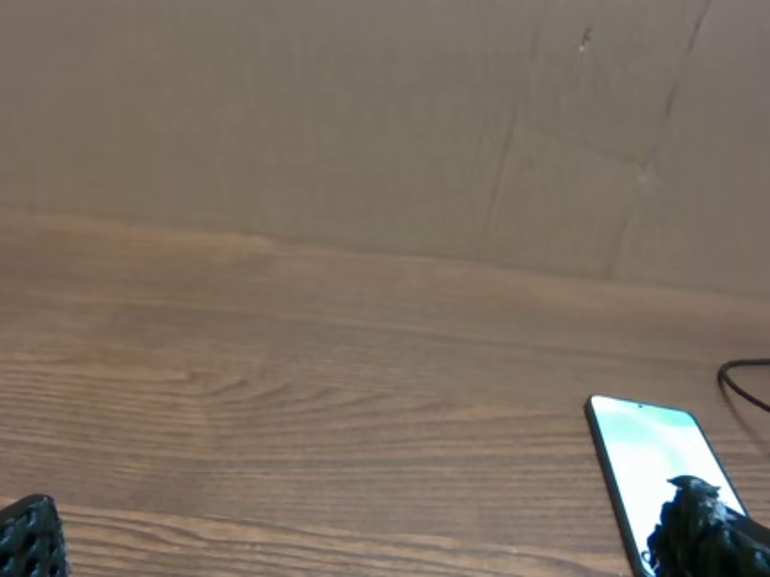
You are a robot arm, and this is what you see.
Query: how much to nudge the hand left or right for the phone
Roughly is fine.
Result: 203 mm to the right
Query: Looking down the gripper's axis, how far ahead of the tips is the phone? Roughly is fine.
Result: 232 mm
